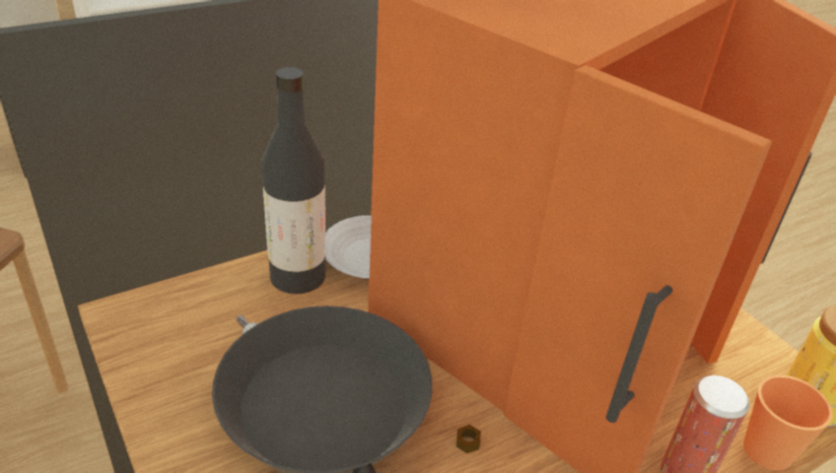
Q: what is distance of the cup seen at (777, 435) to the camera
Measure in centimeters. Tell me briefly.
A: It's about 78.5 centimeters away.
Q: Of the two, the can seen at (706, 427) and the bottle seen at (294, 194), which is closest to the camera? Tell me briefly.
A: I'd say the can.
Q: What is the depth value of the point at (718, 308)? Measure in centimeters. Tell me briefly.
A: Depth: 90.9 centimeters.
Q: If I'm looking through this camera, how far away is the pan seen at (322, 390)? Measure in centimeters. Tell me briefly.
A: 86.6 centimeters or so.
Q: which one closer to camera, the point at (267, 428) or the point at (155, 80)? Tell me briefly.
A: Should be the point at (267, 428).
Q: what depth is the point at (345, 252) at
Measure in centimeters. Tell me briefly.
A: 106.9 centimeters or so.
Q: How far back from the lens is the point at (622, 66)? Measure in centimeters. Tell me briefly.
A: I'd say 93.2 centimeters.
